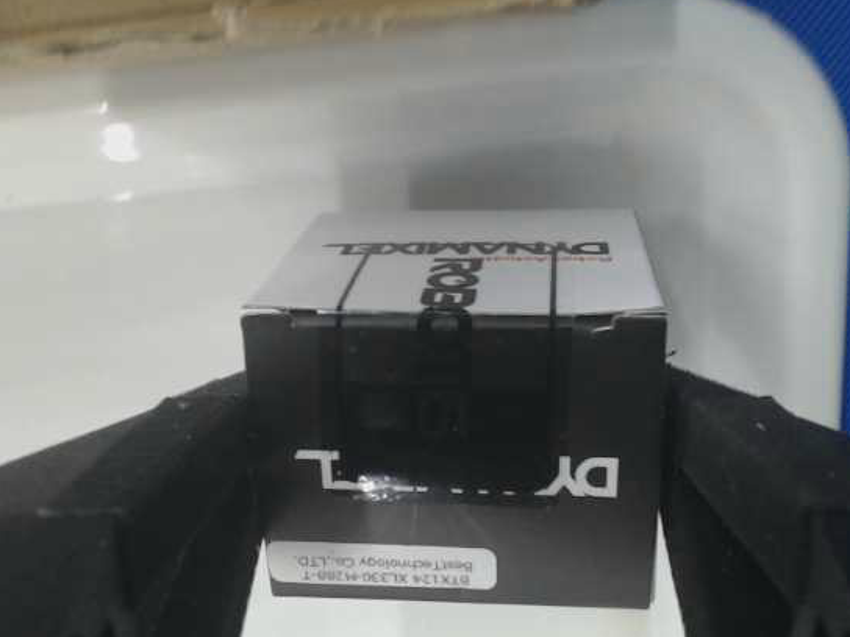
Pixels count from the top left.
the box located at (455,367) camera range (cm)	13.7
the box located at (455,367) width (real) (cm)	5.6
